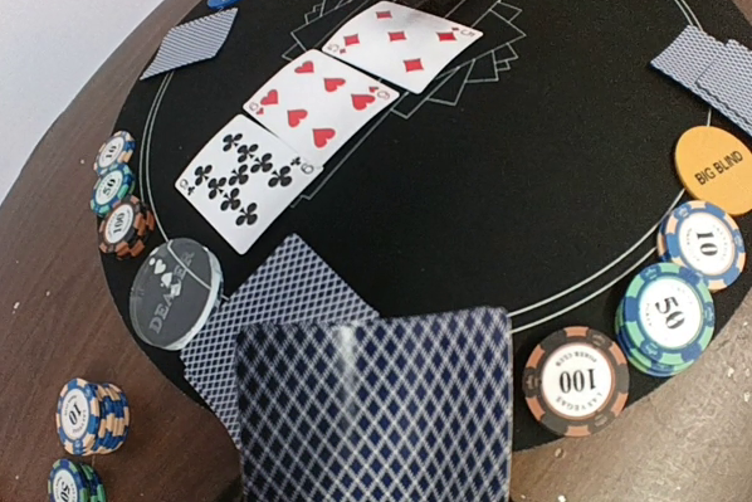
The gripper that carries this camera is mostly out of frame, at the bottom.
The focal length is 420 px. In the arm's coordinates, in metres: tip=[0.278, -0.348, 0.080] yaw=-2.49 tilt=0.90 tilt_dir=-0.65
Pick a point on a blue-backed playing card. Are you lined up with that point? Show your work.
Blue-backed playing card: at (375, 435)
Spot straight below the gripper: (365, 484)
Gap right in the picture ~ 0.014 m
Gap up in the picture ~ 0.010 m
Picture right, in the arm's axes = (cos(yaw), sin(yaw)) = (cos(-2.49), sin(-2.49)) = (-0.795, -0.606)
Picture up, in the arm's axes = (-sin(yaw), cos(yaw)) = (0.606, -0.795)
Move = gap right * picture right + gap up * picture up = 0.014 * (-0.795, -0.606) + 0.010 * (0.606, -0.795) = (-0.005, -0.016) m
New position = tip + move = (0.278, -0.348) + (-0.005, -0.016) = (0.273, -0.364) m
Length of the move = sqrt((-0.005)**2 + (-0.016)**2) = 0.017 m
Lined up (within 0.02 m)? 0.017 < 0.02, so yes
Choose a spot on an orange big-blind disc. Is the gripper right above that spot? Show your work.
Orange big-blind disc: at (716, 167)
Spot straight below the gripper: (365, 484)
Gap right in the picture ~ 0.152 m
Gap up in the picture ~ 0.112 m
Picture right, in the arm's axes = (cos(yaw), sin(yaw)) = (cos(-2.49), sin(-2.49)) = (-0.795, -0.606)
Picture up, in the arm's axes = (-sin(yaw), cos(yaw)) = (0.606, -0.795)
Move = gap right * picture right + gap up * picture up = 0.152 * (-0.795, -0.606) + 0.112 * (0.606, -0.795) = (-0.053, -0.181) m
New position = tip + move = (0.278, -0.348) + (-0.053, -0.181) = (0.225, -0.529) m
Length of the move = sqrt((-0.053)**2 + (-0.181)**2) = 0.189 m
Lined up (within 0.02 m)? 0.189 >= 0.02, so no
